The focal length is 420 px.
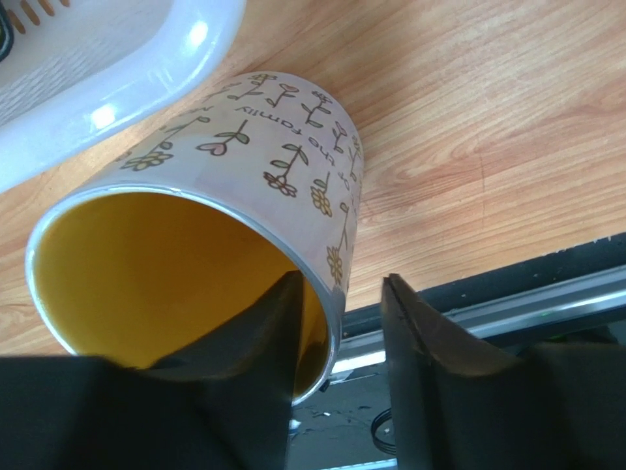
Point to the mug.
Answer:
(224, 235)

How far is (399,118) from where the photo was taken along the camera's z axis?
0.643 ft

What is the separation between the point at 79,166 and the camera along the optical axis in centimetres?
24.3

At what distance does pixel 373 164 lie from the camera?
21.1 cm

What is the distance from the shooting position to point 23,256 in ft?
0.955

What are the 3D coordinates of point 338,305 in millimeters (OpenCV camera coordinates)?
(7, 19, 114)

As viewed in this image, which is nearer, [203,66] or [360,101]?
[203,66]

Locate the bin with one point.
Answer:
(87, 79)

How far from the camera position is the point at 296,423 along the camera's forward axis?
13.38 inches

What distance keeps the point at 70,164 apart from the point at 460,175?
0.212m

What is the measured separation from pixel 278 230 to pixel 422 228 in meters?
0.142

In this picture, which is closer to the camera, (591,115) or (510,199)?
(591,115)

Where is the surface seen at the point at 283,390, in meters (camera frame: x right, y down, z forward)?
(-0.007, 0.041, 0.113)

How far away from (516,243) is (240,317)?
174 millimetres

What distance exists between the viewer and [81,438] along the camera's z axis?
0.035 m

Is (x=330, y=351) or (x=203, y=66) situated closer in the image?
(x=203, y=66)

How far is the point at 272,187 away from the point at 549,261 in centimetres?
18.7

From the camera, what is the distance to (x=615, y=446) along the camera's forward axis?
28 mm

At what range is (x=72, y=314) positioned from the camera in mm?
136
